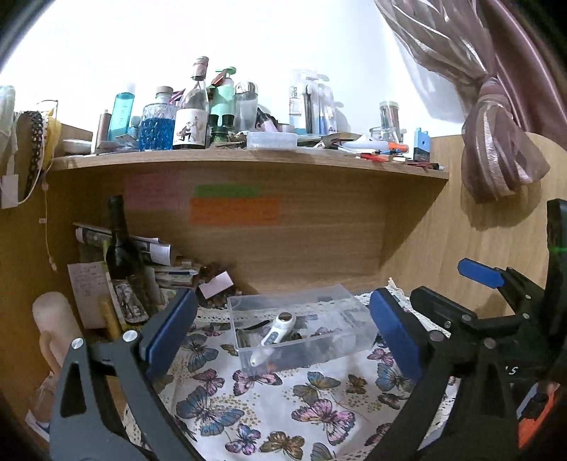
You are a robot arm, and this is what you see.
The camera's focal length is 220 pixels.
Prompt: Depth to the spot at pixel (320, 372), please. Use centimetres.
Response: 30.4 cm

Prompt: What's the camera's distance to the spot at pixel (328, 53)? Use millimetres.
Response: 459 mm

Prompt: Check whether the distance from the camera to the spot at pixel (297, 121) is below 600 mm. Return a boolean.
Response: true

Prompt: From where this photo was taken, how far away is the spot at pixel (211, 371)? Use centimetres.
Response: 28.8 cm

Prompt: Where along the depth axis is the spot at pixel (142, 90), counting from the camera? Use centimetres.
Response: 37.8 cm

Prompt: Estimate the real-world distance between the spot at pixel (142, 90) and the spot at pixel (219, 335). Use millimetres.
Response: 605 mm

